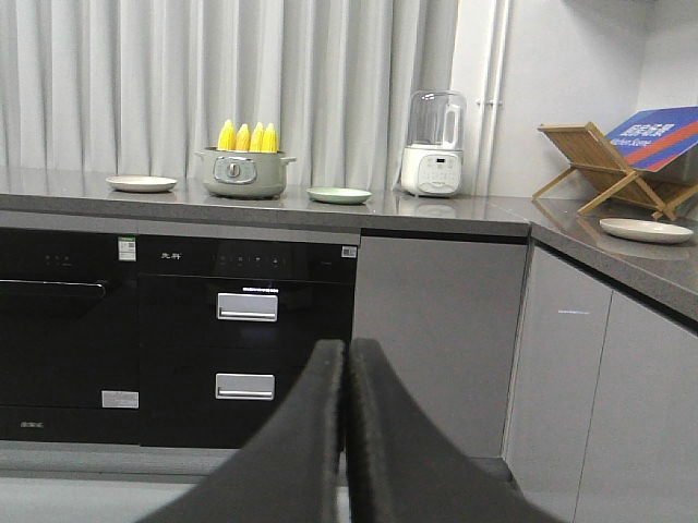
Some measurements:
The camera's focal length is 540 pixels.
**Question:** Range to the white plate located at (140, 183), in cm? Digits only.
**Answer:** 157.5

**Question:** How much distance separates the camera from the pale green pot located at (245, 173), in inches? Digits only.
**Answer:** 59.6

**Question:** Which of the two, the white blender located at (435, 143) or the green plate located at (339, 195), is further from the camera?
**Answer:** white blender

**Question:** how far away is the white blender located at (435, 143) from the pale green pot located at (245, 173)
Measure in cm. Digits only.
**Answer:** 73.7

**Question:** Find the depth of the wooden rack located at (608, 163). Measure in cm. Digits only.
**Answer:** 167.4

